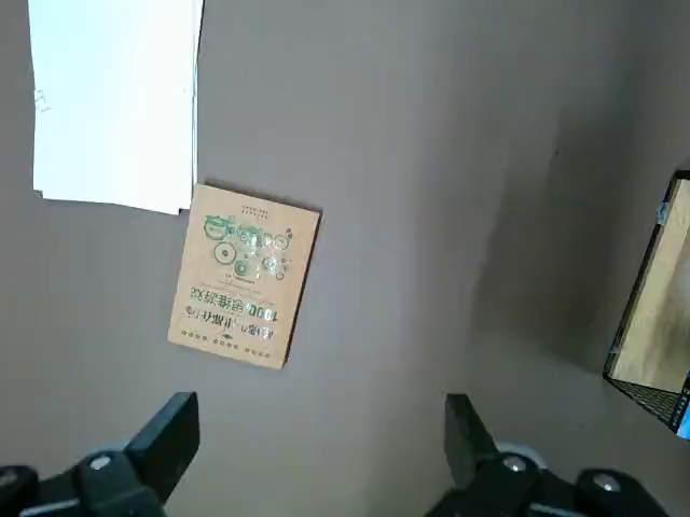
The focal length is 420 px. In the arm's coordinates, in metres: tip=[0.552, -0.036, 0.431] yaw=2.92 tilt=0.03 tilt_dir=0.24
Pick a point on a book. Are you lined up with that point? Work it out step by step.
Book: pixel (248, 245)
Where the gripper would land: (353, 258)
Error right in the image ≈ -0.142 m
Error up in the image ≈ 0.020 m
Image right, in the arm's axes = (cos(yaw), sin(yaw)) = (cos(2.92), sin(2.92)) = (-0.976, 0.220)
Image up, in the arm's axes = (-sin(yaw), cos(yaw)) = (-0.220, -0.976)
Move = error right × image right + error up × image up = -0.142 × (-0.976, 0.220) + 0.020 × (-0.220, -0.976) = (0.134, -0.051) m
New position = tip + move = (0.552, -0.036) + (0.134, -0.051) = (0.686, -0.087) m
Distance to move = √(0.134² + (-0.051)²) = 0.143 m
Lined up (within 0.02 m)? 0.143 ≥ 0.02, so no
